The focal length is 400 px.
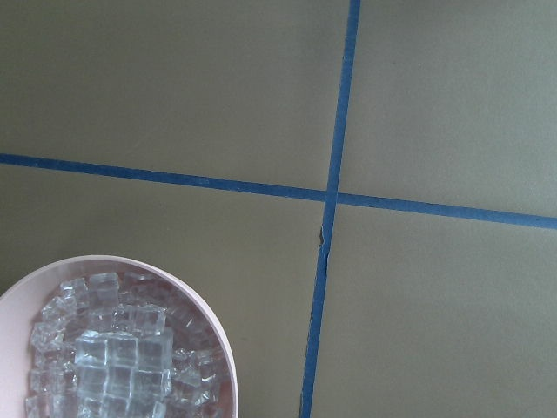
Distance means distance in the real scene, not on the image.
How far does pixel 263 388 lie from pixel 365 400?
9.3cm

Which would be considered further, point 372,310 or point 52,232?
point 52,232

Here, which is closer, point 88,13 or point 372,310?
point 372,310

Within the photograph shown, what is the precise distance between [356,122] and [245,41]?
133 mm

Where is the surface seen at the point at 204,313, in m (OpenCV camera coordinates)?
(-0.052, 0.073, 0.281)

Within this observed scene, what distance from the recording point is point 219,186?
0.384m

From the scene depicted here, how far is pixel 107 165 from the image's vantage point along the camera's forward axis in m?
0.393

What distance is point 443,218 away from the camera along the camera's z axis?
368 mm

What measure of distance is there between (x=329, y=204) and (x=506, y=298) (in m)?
0.179

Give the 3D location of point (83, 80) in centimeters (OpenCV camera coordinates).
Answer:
(-19.6, -12.7, 40.1)

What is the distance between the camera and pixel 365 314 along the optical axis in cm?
36.7

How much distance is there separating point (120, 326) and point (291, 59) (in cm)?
28.4

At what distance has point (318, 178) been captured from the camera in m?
0.378

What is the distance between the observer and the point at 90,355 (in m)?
0.321

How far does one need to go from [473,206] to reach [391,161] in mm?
84

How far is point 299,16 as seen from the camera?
389mm

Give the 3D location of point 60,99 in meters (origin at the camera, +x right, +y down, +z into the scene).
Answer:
(-0.219, -0.108, 0.401)

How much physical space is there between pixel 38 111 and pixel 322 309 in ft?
1.115

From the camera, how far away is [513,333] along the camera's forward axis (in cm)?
35.8

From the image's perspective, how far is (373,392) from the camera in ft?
1.189
